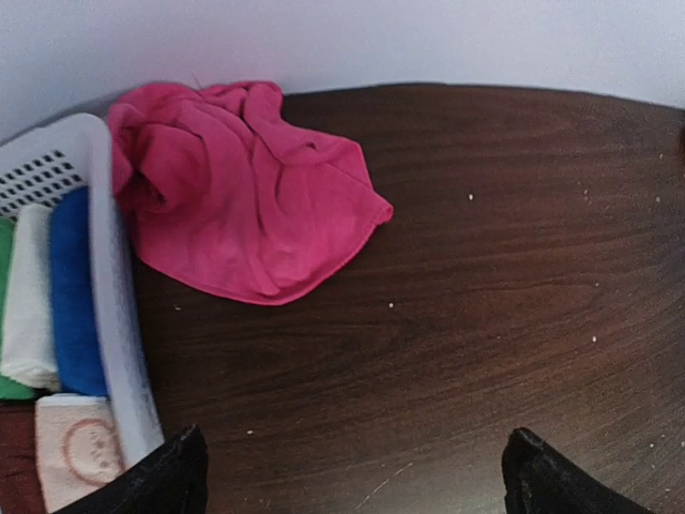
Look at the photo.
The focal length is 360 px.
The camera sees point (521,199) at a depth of 309 mm.
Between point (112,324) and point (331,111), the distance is 261 mm.
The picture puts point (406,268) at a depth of 283 mm.
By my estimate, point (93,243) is 165 mm from the camera.
